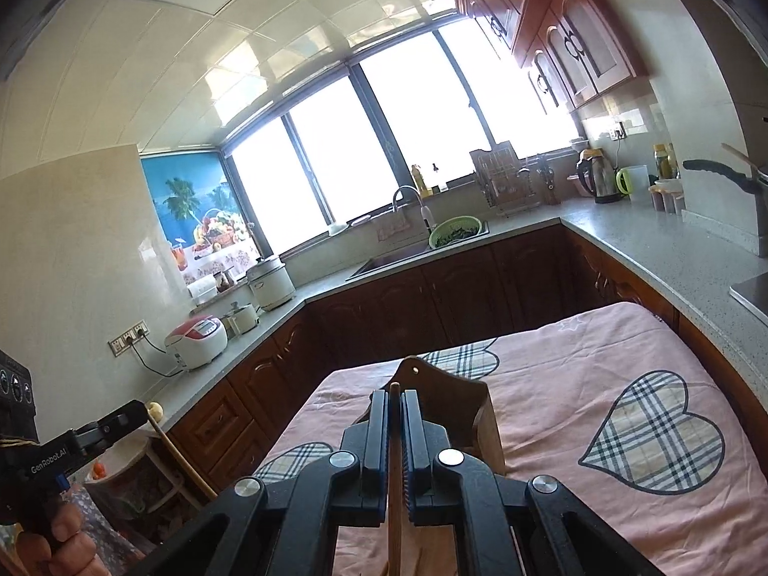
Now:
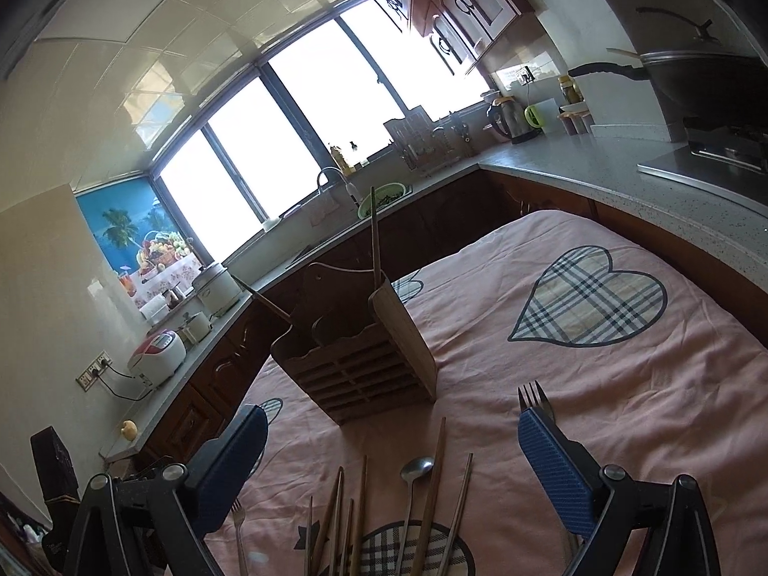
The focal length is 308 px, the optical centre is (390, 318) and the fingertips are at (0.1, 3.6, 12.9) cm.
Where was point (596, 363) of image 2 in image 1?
[649, 511]
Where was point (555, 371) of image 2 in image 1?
[614, 509]
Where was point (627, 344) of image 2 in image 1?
[679, 499]
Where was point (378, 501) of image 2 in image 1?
out of view
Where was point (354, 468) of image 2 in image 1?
[408, 556]
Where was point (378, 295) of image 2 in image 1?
[482, 417]
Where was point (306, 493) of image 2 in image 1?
[352, 566]
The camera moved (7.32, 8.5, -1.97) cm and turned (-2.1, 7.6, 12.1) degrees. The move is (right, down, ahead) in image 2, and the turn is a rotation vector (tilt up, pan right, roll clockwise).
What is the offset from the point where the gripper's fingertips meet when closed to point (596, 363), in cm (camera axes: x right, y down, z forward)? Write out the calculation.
Match in image 1: (649, 511)
Lens distortion: too large to triangulate
Depth ≈ 22.9 cm
Right of the camera ≈ 18.5 cm
Down from the camera ≈ 4.0 cm
From the fingertips = (right, down, depth) − fingertips = (18.5, 4.0, 22.9) − (0.1, 3.6, 12.9) = (18.4, 0.4, 10.0) cm
Would the fingertips close on that exact spot? no
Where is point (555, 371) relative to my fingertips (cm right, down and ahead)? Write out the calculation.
Match in image 1: (614, 509)
Lens distortion: too large to triangulate
Depth ≈ 25.4 cm
Right of the camera ≈ 15.4 cm
Down from the camera ≈ 4.9 cm
From the fingertips = (right, down, depth) − fingertips = (15.4, 4.9, 25.4) − (0.1, 3.6, 12.9) = (15.3, 1.3, 12.5) cm
Would the fingertips close on that exact spot? no
